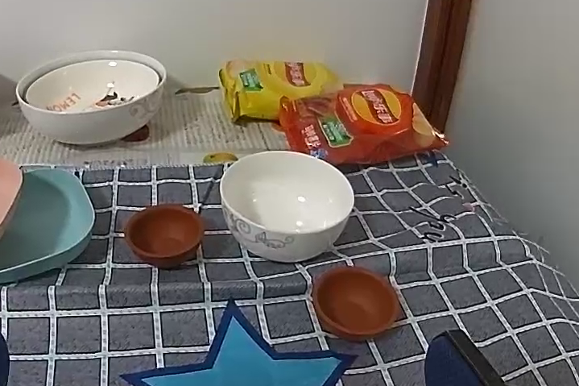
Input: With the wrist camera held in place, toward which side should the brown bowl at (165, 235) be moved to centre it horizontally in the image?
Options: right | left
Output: right
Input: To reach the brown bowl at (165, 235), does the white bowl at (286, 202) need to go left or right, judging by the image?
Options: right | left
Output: left
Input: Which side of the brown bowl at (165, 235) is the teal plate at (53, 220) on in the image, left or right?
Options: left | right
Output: left
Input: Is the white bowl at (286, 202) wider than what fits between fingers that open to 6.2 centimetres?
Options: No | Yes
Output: Yes
